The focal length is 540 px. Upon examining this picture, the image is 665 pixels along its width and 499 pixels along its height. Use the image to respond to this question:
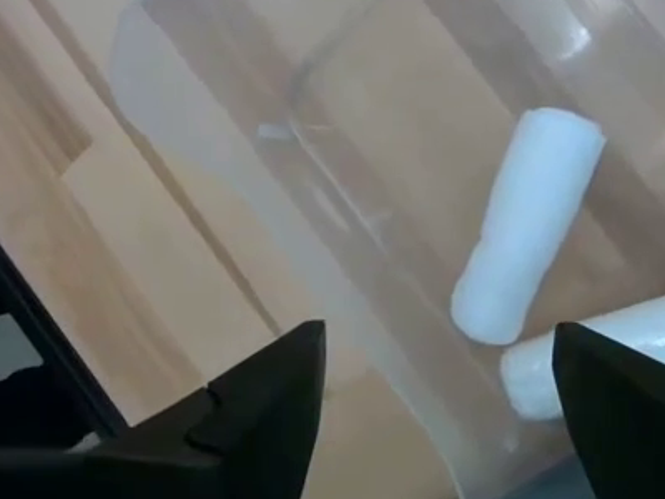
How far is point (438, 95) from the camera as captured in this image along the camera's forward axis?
0.650 ft

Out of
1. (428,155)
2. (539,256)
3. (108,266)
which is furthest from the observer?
(108,266)

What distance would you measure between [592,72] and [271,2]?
125 mm

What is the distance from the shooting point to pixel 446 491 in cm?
22.1

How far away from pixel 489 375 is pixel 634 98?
4.35 inches

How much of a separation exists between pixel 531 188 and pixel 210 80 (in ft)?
0.463

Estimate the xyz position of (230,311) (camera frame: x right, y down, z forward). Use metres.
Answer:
(-0.044, 0.028, 0.247)

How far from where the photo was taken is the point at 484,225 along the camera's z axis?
18.2 centimetres

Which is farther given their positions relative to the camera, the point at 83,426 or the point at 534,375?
the point at 83,426

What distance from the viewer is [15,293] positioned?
292mm

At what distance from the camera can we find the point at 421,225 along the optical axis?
0.681 feet

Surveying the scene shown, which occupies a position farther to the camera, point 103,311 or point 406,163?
point 103,311

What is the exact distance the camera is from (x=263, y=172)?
23.0 cm

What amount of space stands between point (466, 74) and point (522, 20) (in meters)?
0.026

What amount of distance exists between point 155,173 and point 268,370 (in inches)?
7.42

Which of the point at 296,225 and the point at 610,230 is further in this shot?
the point at 296,225

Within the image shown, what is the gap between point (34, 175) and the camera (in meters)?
0.276

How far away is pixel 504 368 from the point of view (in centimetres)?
18.6

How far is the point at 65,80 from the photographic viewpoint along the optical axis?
0.261 meters

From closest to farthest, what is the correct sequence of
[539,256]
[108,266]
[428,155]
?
[539,256] → [428,155] → [108,266]

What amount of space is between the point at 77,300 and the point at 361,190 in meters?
0.157

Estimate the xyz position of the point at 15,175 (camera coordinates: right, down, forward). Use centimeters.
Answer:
(-15.3, -3.6, 28.1)

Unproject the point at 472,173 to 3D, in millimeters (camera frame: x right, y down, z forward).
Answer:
(53, -28, 197)
